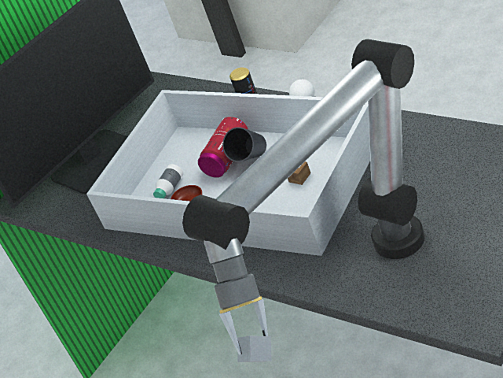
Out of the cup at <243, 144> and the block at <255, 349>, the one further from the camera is the cup.
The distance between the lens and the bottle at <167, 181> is 8.8 ft.
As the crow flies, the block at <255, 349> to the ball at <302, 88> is 3.2 ft.
